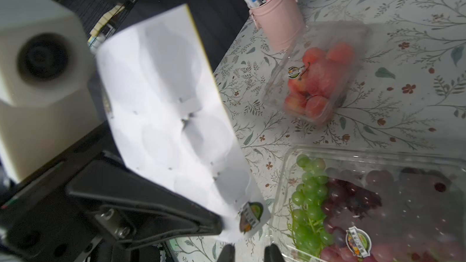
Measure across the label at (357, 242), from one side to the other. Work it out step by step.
Real size ~ 2.0 cm
Edge pixels: (350, 249), (367, 235)
Apparent size = sqrt((367 - 350)**2 + (249 - 235)**2) = 22 px
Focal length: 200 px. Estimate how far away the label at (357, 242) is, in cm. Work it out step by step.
Distance from the camera = focal length * real size / apparent size = 200 * 2.0 / 22 = 18.2 cm
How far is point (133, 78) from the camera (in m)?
0.07
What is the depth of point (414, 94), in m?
0.29
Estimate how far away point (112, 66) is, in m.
0.08
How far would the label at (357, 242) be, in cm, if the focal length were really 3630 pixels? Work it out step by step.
Distance from the camera = focal length * real size / apparent size = 3630 * 2.0 / 22 = 330.0 cm
